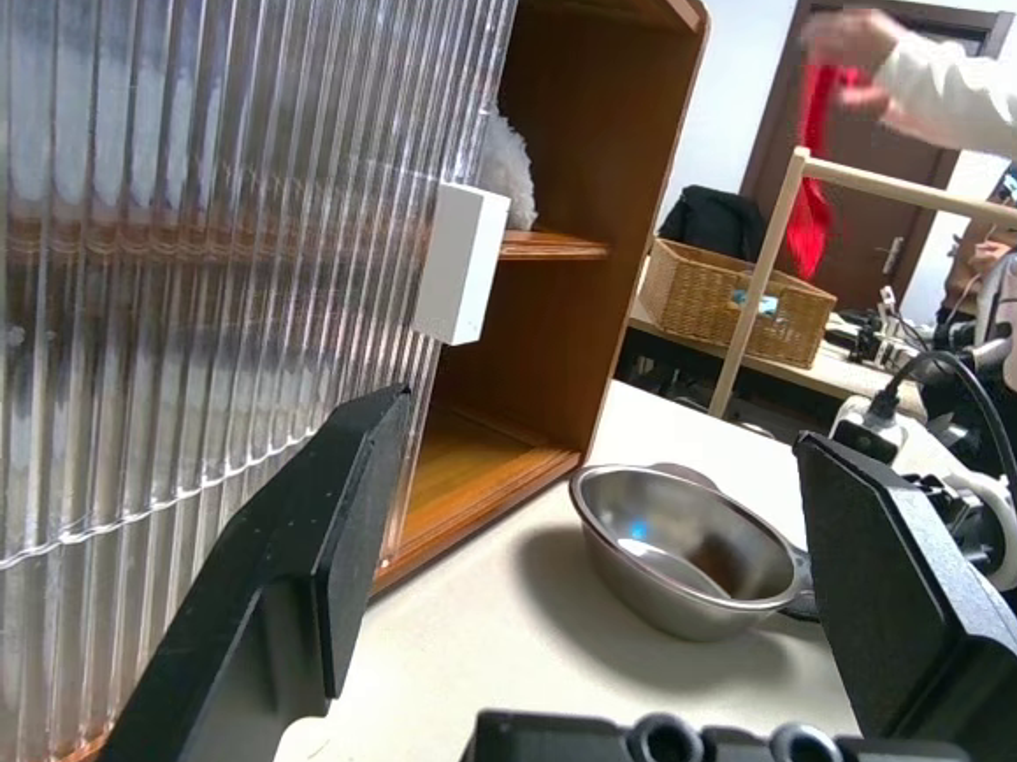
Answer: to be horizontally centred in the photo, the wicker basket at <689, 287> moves left.
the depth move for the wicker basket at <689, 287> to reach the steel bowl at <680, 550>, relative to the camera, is closer
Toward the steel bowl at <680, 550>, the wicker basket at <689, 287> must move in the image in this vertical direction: down.
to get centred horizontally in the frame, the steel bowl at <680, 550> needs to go left.
